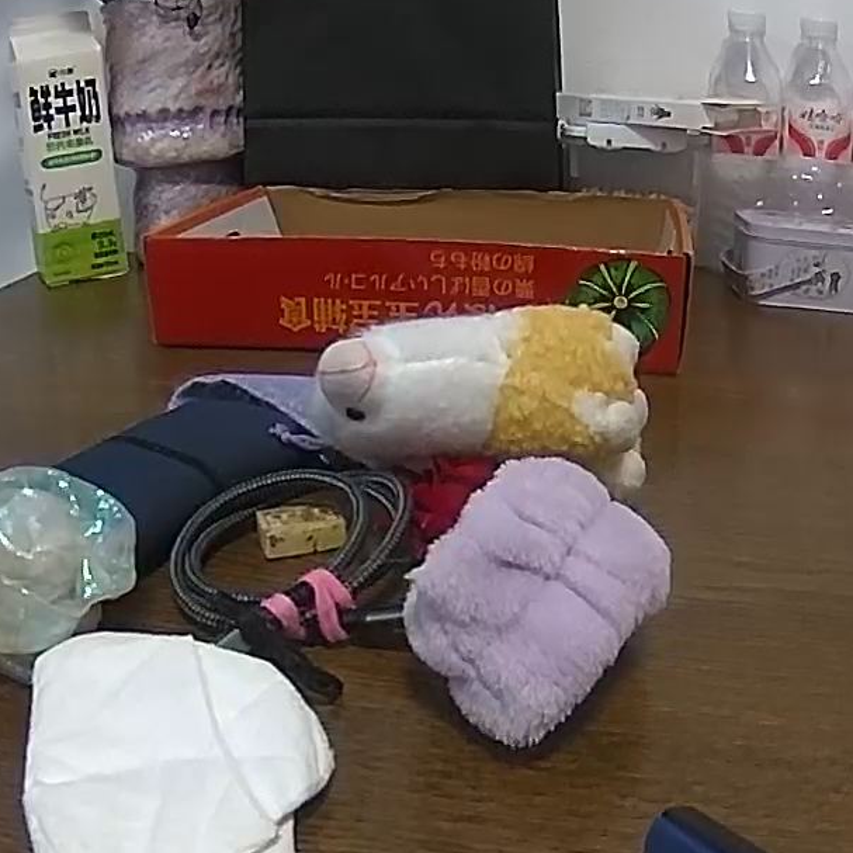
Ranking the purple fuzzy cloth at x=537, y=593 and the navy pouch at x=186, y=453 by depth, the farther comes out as the navy pouch.
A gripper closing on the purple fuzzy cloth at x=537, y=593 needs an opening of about 5.5 cm.
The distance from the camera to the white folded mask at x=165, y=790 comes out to 26.1 cm.
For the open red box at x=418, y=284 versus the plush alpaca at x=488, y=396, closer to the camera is the plush alpaca.
